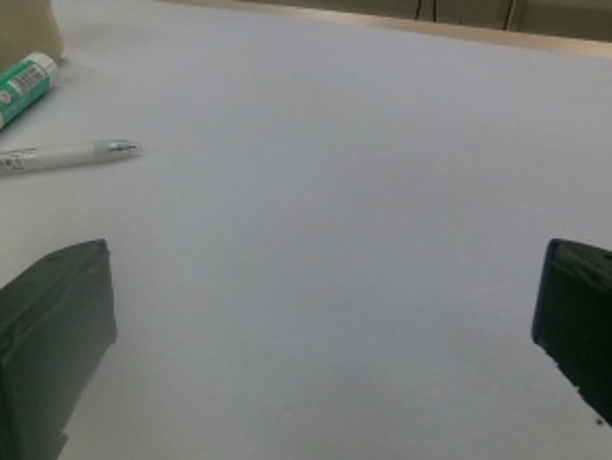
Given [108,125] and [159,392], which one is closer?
[159,392]

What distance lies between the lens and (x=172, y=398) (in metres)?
0.14

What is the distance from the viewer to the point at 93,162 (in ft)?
0.82

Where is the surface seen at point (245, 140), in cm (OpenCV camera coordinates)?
(-3.5, -5.1, 26.4)

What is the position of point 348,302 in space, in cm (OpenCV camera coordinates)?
(1.6, 2.7, 17.4)

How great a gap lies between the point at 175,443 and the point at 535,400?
0.353ft

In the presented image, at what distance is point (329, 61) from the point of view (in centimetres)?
35.2

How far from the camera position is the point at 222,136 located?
0.882ft

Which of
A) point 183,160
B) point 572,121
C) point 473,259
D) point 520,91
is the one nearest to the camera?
point 473,259

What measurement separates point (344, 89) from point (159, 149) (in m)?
0.13

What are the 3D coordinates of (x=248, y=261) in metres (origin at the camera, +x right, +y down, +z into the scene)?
(-0.024, 0.013, 0.191)

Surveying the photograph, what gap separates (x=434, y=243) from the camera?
19.8 centimetres

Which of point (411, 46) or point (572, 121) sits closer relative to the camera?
point (572, 121)

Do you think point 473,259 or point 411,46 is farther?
point 411,46

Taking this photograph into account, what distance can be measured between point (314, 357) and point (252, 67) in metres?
0.26

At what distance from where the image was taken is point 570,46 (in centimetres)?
41.8

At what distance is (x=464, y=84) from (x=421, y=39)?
3.56 inches

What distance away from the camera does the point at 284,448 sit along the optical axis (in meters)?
0.13

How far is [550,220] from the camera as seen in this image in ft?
0.69

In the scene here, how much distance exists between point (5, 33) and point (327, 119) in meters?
0.24

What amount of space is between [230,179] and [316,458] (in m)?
0.14

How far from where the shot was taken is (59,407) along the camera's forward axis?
0.237 feet

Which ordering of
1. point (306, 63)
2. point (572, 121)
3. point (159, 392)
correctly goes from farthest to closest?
point (306, 63) → point (572, 121) → point (159, 392)
